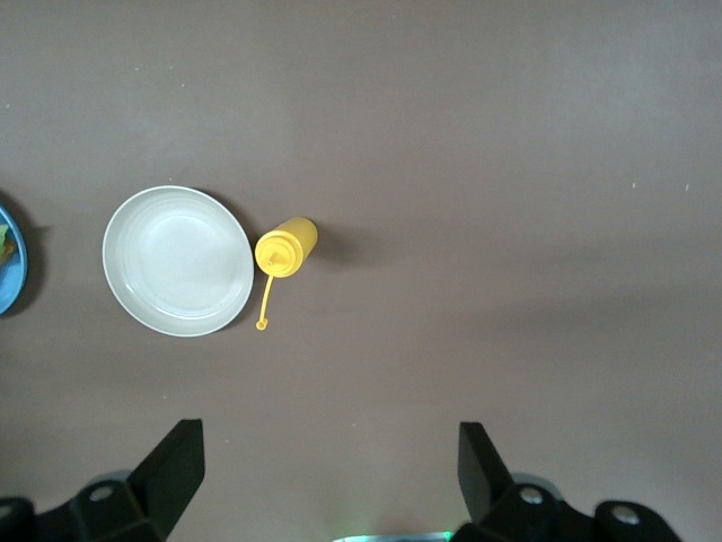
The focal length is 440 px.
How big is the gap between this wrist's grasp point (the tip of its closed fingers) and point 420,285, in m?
0.422

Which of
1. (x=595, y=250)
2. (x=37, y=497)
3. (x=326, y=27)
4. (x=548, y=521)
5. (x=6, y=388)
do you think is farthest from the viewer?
(x=37, y=497)

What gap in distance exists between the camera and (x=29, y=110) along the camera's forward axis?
54.6cm

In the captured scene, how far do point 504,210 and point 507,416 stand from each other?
0.952ft

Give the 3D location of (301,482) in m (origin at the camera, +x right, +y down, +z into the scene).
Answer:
(-0.094, 0.318, 0.658)

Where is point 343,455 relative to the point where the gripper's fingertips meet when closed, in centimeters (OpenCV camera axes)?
(-1.9, 21.0, 48.0)

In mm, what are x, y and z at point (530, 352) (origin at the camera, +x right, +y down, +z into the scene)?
(227, 109, 592)

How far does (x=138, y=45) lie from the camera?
1.714 ft

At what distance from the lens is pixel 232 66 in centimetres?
52.3

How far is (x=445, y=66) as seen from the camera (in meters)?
0.512

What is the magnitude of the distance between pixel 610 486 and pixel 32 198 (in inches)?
35.64

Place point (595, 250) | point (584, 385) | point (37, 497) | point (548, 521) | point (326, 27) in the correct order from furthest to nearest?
point (37, 497) → point (584, 385) → point (595, 250) → point (326, 27) → point (548, 521)

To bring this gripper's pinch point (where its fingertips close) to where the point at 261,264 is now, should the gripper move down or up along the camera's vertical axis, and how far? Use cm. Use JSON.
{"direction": "up", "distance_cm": 6.8}

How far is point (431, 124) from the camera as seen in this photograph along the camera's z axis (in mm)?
528

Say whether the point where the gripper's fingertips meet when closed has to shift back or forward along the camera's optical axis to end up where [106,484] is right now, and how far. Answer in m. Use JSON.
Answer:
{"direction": "back", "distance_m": 0.052}

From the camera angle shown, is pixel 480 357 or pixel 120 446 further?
pixel 120 446

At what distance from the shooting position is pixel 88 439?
65.7 centimetres

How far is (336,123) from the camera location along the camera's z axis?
1.750 feet

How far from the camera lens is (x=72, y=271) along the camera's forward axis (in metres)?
0.595

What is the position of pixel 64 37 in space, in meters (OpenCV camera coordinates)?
(-0.362, -0.284, 0.524)

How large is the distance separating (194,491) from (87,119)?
56.7 cm

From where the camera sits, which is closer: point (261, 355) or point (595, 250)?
point (595, 250)

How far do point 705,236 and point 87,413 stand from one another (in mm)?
888

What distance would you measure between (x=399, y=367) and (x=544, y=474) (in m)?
0.273

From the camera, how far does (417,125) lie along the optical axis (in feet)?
1.737

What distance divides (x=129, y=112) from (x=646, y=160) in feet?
2.105
